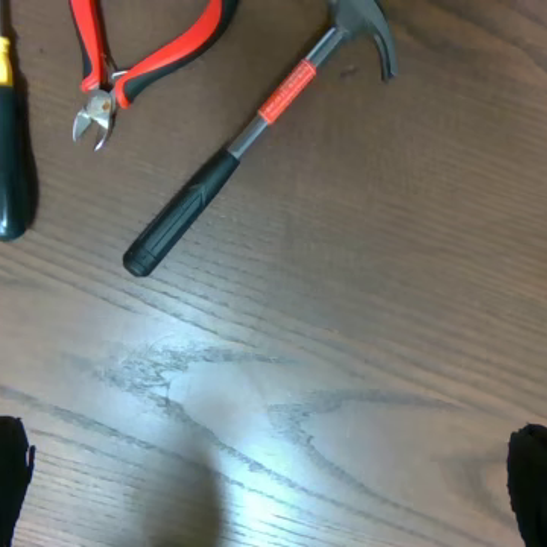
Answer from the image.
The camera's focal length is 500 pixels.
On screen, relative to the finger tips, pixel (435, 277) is higher.
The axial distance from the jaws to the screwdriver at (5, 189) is 167 millimetres.
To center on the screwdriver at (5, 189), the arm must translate left.
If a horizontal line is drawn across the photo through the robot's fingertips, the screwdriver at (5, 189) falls above it.
